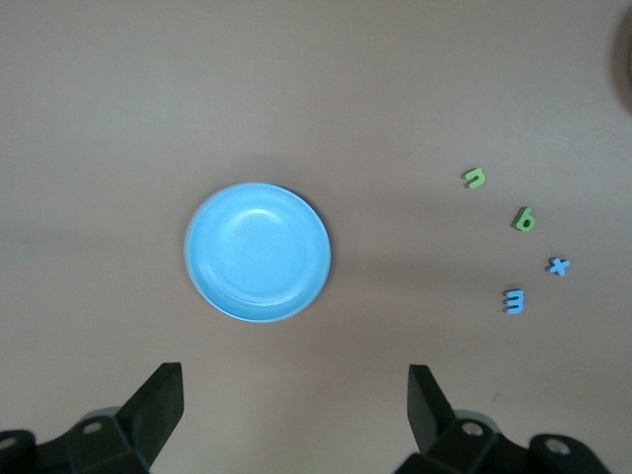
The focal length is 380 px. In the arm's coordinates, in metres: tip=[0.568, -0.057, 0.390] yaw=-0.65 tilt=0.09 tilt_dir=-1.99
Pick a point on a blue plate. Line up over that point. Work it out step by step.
Blue plate: at (258, 251)
Spot straight below the gripper: (306, 236)
Offset right in the picture ≈ -0.070 m
Offset up in the picture ≈ -0.020 m
Picture right, in the arm's axes = (cos(yaw), sin(yaw)) = (cos(-0.65), sin(-0.65)) = (0.796, -0.605)
Picture up, in the arm's axes = (-sin(yaw), cos(yaw)) = (0.605, 0.796)
Move = offset right × picture right + offset up × picture up = -0.070 × (0.796, -0.605) + (-0.020) × (0.605, 0.796) = (-0.068, 0.026) m
New position = tip + move = (0.568, -0.057) + (-0.068, 0.026) = (0.500, -0.031) m
Length of the move = √((-0.068)² + 0.026²) = 0.073 m
Lined up before moving (within 0.02 m)? 0.073 ≥ 0.02, so no
